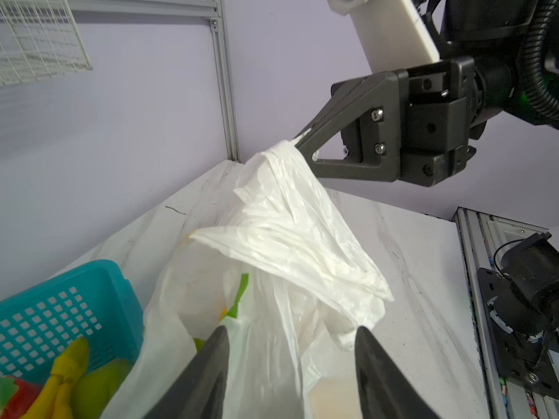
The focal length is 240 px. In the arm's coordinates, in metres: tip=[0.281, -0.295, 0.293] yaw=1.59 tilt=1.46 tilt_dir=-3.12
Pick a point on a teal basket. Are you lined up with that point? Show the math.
Teal basket: at (86, 303)
Where the gripper would land if lowered vertically: (291, 361)
Error right in the picture: about -0.280 m
Error up in the picture: about 0.157 m
Picture right, in the arm's axes = (cos(yaw), sin(yaw)) = (cos(1.59), sin(1.59)) = (-0.019, 1.000)
Picture up, in the arm's axes = (-sin(yaw), cos(yaw)) = (-1.000, -0.019)
Move = error right * picture right + error up * picture up = -0.280 * (-0.019, 1.000) + 0.157 * (-1.000, -0.019) = (-0.152, -0.283) m
New position = tip + move = (0.281, -0.295) + (-0.152, -0.283) = (0.129, -0.578) m
Distance to move = sqrt((-0.152)^2 + (-0.283)^2) = 0.321 m
Lined up (within 0.02 m)? 0.321 >= 0.02, so no
